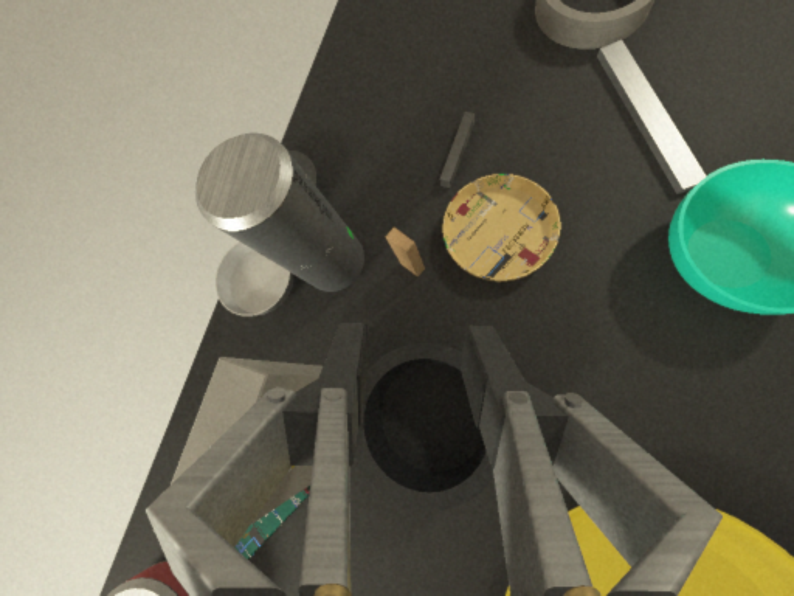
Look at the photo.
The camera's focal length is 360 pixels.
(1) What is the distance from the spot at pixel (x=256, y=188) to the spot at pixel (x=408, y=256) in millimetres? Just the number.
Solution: 104
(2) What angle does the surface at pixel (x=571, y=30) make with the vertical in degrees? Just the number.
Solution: 0
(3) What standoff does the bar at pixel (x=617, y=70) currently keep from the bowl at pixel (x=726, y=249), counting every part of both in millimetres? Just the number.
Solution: 13
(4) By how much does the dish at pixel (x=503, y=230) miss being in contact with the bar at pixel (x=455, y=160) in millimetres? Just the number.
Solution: 13
